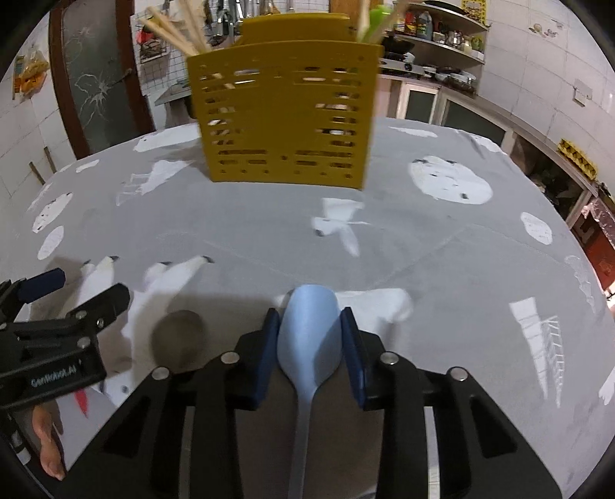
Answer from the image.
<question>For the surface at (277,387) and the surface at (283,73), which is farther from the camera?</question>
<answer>the surface at (283,73)</answer>
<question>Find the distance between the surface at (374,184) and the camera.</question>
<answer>approx. 20.8 centimetres</answer>
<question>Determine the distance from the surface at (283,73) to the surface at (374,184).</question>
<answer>approx. 12.6 centimetres</answer>
